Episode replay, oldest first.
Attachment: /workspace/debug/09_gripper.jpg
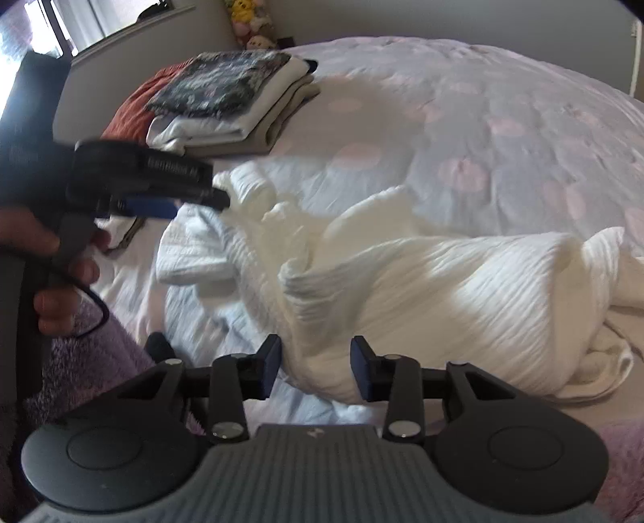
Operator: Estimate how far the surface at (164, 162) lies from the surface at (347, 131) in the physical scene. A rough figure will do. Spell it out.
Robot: thirty-eight centimetres
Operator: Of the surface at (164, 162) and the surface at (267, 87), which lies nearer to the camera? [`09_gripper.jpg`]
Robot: the surface at (164, 162)
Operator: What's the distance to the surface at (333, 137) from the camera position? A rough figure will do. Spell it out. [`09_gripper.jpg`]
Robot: forty-five centimetres
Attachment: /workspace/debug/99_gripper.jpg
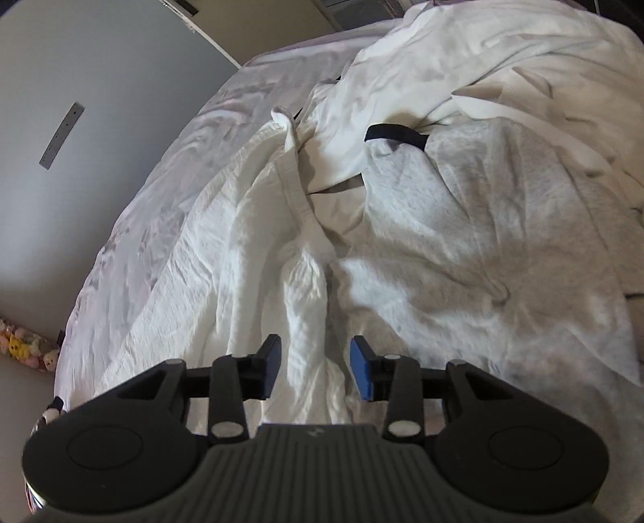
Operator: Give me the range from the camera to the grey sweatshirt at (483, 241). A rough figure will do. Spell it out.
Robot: fourteen centimetres
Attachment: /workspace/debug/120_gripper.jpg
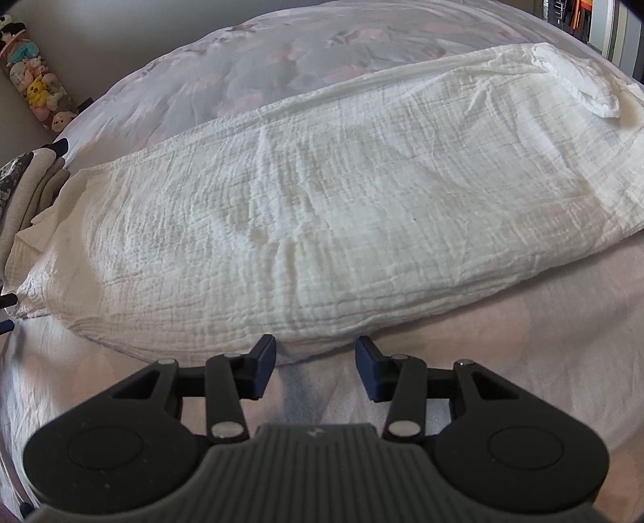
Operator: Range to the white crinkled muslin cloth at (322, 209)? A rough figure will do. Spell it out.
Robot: twenty-two centimetres
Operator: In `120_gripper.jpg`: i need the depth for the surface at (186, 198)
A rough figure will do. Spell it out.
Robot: twenty-seven centimetres
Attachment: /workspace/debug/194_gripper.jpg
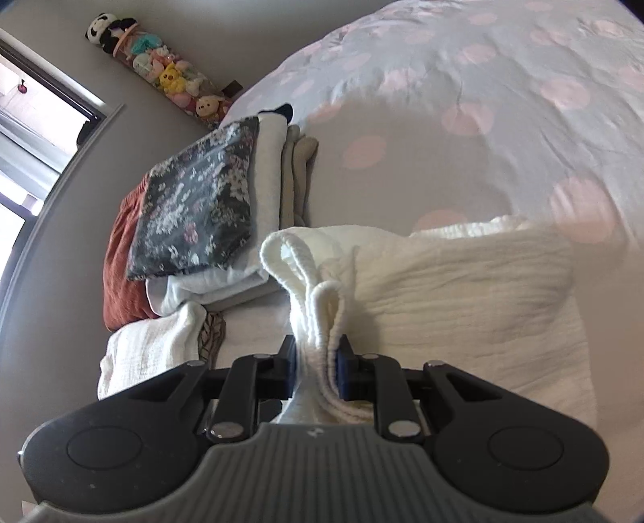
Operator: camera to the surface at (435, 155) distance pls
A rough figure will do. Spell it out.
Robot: thirty-one centimetres
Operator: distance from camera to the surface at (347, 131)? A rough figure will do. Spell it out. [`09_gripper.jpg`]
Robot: forty-five centimetres
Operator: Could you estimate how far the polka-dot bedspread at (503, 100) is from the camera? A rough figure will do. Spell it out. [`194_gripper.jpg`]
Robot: twenty-eight centimetres
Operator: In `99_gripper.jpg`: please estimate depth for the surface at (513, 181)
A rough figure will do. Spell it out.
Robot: thirteen centimetres
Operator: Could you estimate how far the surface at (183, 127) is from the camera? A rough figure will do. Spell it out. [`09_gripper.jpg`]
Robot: forty-five centimetres
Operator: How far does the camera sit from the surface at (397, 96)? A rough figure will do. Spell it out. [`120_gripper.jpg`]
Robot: twenty-five centimetres
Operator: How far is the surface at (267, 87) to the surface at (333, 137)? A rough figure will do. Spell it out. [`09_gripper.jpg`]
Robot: sixteen centimetres
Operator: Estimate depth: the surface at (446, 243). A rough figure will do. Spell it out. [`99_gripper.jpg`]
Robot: seventeen centimetres
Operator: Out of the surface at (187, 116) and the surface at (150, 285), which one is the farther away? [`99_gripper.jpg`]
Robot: the surface at (187, 116)
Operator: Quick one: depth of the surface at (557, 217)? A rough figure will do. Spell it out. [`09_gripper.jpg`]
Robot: twenty-eight centimetres
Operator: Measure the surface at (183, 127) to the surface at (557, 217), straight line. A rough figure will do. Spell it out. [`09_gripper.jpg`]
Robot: fifty-nine centimetres
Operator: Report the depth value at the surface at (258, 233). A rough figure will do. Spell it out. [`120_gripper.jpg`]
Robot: twenty-two centimetres
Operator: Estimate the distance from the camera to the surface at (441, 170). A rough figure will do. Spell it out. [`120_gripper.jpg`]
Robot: twenty-one centimetres
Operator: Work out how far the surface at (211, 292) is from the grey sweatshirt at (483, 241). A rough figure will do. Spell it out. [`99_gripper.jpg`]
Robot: twenty-eight centimetres
